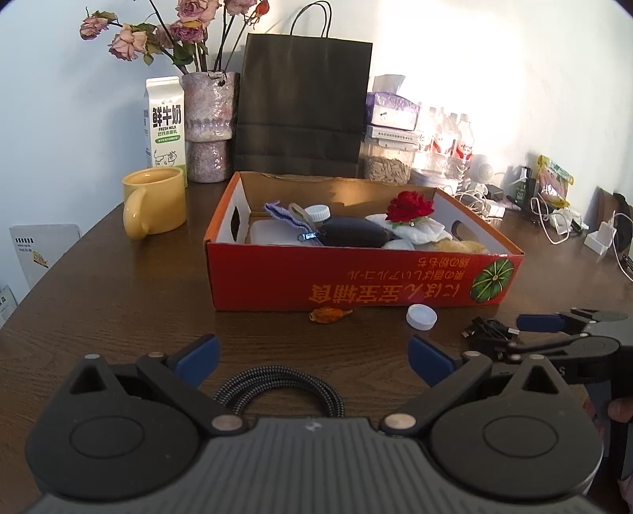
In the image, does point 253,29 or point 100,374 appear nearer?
point 100,374

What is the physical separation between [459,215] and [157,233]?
439mm

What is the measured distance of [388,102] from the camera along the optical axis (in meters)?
0.50

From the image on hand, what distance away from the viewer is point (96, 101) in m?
0.53

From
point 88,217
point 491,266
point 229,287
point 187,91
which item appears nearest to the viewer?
point 229,287

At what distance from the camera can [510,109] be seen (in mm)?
626

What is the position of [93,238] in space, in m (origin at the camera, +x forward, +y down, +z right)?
(0.350, -0.038, -0.329)

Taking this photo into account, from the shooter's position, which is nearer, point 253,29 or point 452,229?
point 452,229

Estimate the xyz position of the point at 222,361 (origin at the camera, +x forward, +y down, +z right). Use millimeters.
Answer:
(213, 75, -72)

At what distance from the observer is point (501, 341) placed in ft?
0.72

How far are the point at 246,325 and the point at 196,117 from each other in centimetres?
46.0

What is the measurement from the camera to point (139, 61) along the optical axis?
1.654 ft

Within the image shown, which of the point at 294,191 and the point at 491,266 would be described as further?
the point at 294,191

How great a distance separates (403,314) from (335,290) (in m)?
0.08

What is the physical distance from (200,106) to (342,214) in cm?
35.4

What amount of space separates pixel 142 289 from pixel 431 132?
2.272ft

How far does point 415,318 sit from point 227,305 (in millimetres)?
174

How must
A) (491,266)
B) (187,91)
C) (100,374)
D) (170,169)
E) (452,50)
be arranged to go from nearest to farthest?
(100,374) < (491,266) < (170,169) < (187,91) < (452,50)

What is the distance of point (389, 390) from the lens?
20.4cm

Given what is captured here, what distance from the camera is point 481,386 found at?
0.08 meters

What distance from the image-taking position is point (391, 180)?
0.61m

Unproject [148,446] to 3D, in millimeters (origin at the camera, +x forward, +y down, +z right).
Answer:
(45, 37, -34)

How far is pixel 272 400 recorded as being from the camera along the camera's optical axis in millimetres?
188
